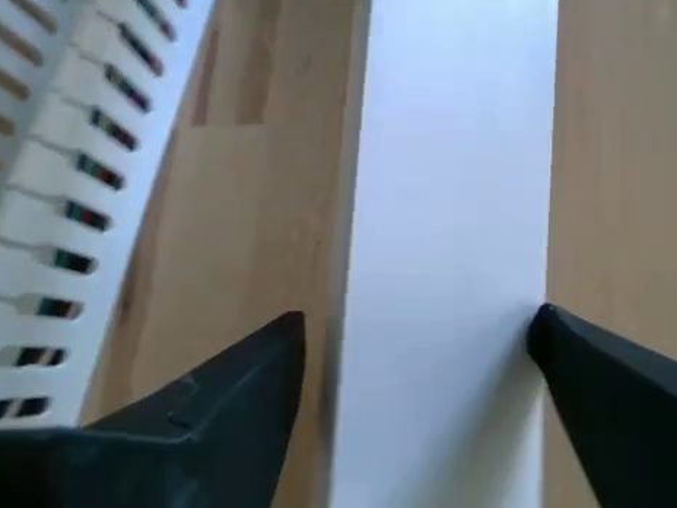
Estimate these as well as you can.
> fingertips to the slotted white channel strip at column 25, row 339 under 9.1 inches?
Yep.
